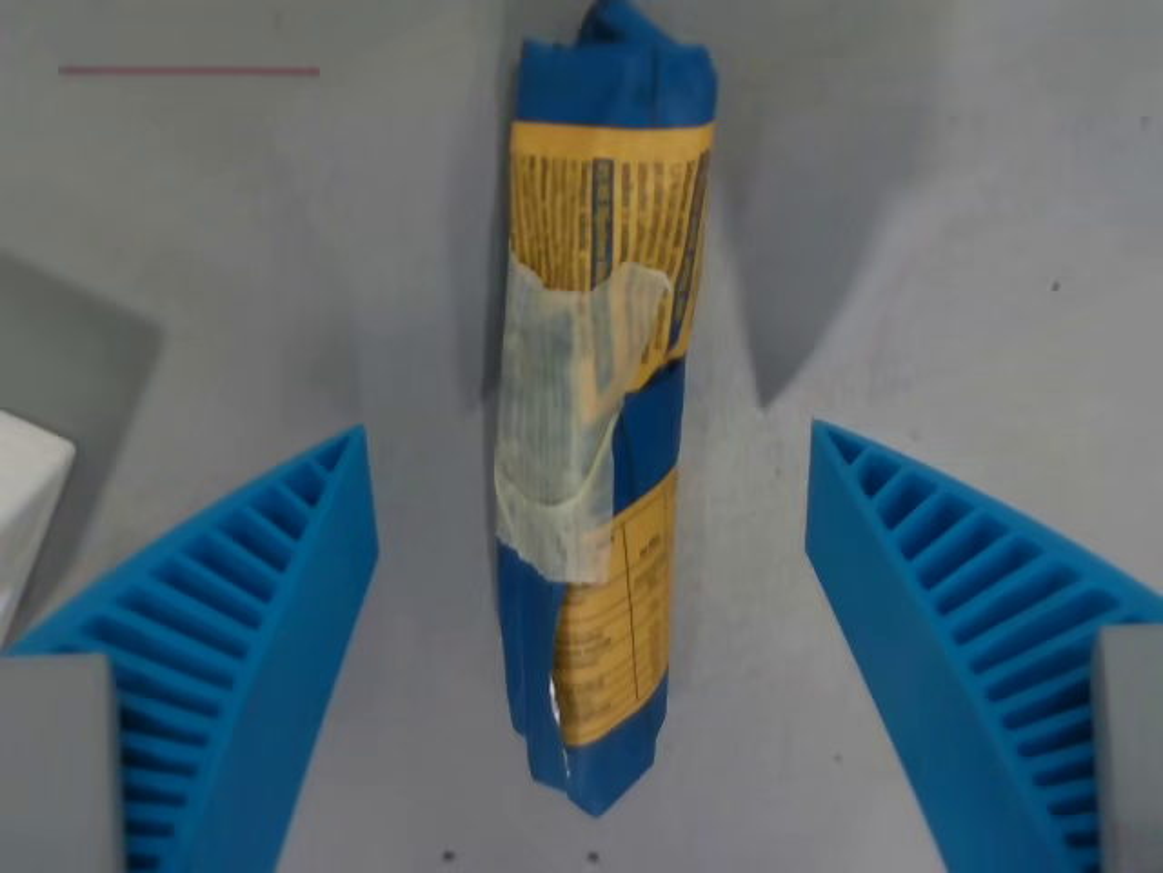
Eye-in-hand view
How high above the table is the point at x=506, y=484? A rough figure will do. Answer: 2 centimeters
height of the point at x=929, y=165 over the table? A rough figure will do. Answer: 0 centimeters
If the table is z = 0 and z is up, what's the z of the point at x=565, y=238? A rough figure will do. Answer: 3 centimeters
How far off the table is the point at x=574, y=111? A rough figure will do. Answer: 3 centimeters
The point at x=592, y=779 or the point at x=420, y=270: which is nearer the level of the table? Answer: The point at x=420, y=270
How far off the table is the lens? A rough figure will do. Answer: 20 centimeters
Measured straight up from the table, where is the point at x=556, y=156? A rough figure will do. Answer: 3 centimeters
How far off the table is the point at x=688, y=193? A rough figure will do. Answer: 3 centimeters
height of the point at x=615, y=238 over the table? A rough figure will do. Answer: 3 centimeters
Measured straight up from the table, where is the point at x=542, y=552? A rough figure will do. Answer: 3 centimeters
